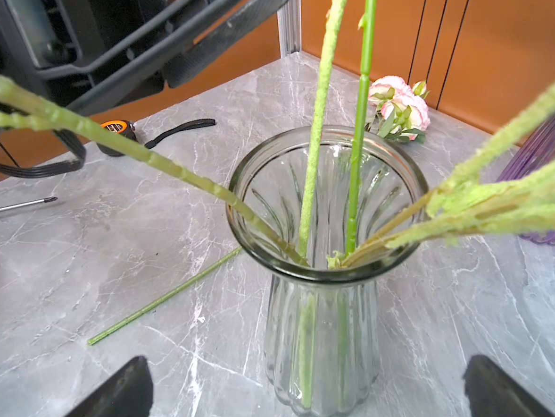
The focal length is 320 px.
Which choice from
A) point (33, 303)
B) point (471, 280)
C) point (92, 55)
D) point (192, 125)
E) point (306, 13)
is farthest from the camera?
point (306, 13)

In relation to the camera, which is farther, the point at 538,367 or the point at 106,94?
the point at 538,367

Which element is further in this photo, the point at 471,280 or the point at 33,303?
the point at 33,303

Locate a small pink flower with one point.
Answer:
(400, 105)

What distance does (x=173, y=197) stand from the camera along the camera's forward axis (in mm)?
472

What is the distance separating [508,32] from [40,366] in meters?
0.708

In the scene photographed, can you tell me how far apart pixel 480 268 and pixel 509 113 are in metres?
0.306

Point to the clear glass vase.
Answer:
(324, 268)

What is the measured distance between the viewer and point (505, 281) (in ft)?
1.115

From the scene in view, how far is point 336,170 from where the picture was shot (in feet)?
0.621

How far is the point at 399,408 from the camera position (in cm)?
27.8

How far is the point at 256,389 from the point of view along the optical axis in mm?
302

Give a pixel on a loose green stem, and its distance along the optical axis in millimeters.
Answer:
(165, 297), 369 millimeters

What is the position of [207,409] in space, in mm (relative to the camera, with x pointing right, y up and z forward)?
(-60, -164, 297)

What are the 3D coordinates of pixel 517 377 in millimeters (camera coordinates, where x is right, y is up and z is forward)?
(222, -145, 280)

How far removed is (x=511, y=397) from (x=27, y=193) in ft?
1.991

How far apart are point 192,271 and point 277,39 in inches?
25.01

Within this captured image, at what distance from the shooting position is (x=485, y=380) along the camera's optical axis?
0.082m

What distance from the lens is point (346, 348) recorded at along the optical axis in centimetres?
21.1

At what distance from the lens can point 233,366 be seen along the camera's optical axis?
317 millimetres
